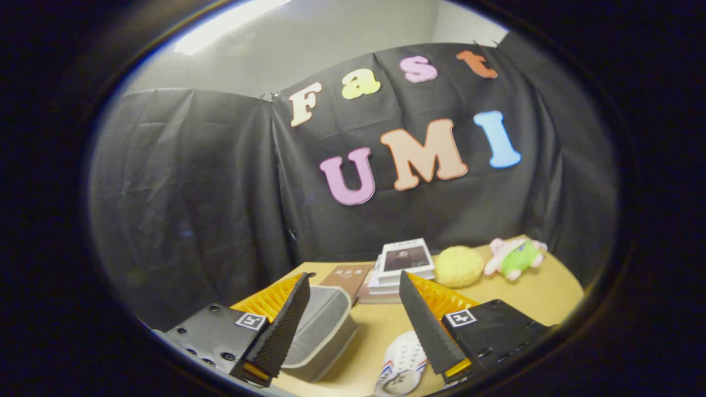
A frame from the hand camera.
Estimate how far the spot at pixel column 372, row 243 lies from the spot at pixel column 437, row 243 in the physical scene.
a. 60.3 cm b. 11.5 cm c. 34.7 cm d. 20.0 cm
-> c.
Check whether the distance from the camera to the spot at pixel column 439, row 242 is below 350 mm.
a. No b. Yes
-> a.
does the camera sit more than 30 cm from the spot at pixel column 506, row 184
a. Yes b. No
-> a.
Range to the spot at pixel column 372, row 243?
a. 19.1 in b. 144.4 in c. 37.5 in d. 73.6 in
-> c.
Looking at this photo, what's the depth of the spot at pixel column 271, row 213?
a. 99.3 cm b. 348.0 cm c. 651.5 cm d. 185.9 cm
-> a.
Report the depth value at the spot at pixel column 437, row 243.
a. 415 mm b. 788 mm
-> b.
